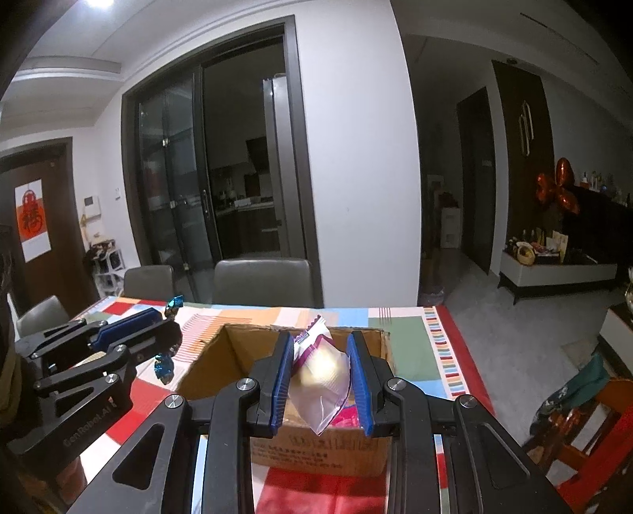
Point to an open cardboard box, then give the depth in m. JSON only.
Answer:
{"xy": [237, 340], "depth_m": 0.338}

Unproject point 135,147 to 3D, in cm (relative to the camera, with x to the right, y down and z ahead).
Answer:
(-152.4, -103.0, 138.2)

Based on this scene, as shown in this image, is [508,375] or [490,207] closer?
[508,375]

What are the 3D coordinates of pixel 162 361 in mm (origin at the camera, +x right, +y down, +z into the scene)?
(-104, 59, 129)

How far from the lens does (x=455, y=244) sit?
3106 millimetres

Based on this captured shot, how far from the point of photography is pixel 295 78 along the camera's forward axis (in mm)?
1030

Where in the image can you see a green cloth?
(586, 399)

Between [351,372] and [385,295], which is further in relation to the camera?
[385,295]

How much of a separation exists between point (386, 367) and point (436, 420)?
3.2 centimetres

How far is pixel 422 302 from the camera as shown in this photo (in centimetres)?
158.0

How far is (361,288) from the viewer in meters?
1.459

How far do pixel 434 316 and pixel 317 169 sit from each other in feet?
3.250

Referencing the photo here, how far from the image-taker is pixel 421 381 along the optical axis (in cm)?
37.4

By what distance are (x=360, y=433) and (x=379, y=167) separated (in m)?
1.244

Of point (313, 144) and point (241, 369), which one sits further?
point (313, 144)

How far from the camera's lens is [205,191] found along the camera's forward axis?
4.780 ft

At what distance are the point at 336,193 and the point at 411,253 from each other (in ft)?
1.766

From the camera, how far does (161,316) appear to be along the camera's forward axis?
0.149m

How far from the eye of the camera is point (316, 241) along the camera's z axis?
139.2cm
